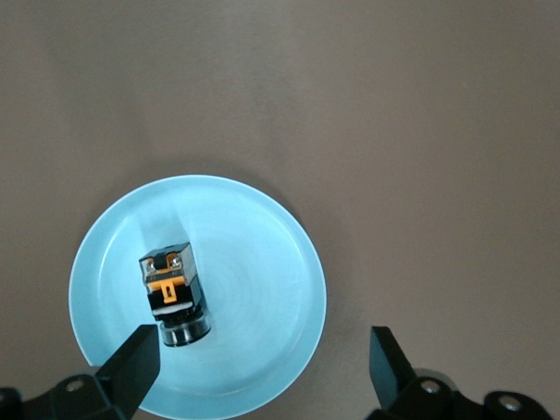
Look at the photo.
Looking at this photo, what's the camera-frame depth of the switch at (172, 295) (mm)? 244 mm
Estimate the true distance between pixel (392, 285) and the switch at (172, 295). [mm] 170 mm
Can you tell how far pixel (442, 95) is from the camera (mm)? 273 mm
